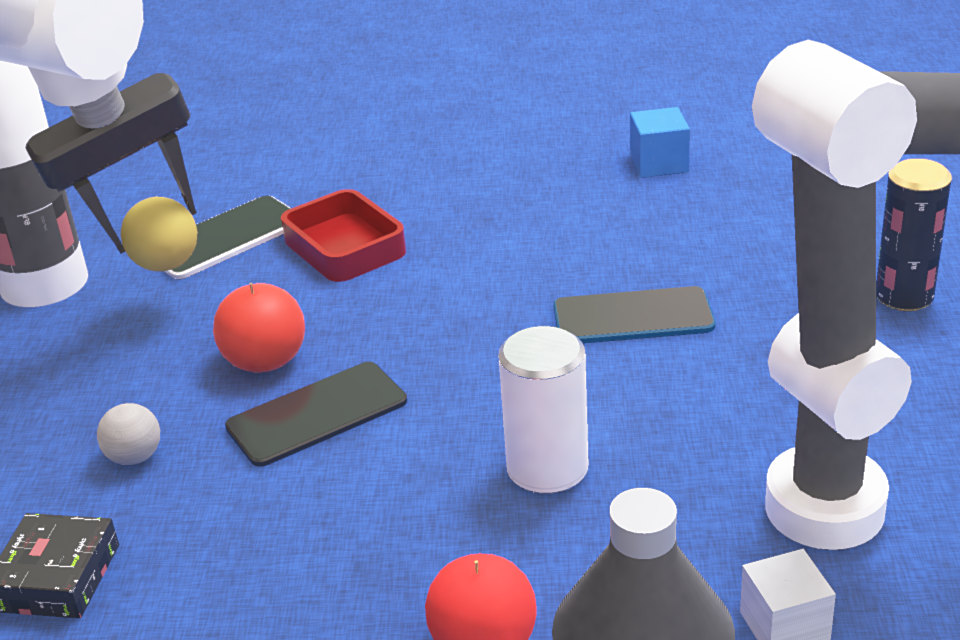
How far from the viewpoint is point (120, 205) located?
1535 millimetres

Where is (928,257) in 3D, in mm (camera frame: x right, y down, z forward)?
(400, -56, 1234)

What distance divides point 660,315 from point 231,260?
45.0 centimetres

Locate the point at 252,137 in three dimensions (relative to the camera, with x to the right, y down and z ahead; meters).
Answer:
(-0.271, -0.218, 1.651)

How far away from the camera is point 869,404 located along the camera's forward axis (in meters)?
0.959

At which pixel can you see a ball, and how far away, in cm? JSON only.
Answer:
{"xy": [158, 234], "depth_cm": 126.7}

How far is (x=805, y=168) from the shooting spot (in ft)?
2.831

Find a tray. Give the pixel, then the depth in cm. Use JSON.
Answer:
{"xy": [343, 235], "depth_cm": 144.4}

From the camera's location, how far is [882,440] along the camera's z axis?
1.125 meters

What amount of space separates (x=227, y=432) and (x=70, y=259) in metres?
0.310

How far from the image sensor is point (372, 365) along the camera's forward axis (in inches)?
48.93

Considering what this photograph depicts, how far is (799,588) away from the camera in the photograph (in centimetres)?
93.6

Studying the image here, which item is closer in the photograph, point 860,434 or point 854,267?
point 854,267

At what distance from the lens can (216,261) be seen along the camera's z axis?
141.6 cm

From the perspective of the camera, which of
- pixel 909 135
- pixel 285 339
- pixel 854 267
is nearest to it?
pixel 909 135

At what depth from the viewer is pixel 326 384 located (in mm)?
1224

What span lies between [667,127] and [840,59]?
645 mm

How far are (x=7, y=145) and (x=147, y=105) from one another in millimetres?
179

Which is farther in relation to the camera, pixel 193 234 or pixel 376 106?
pixel 376 106
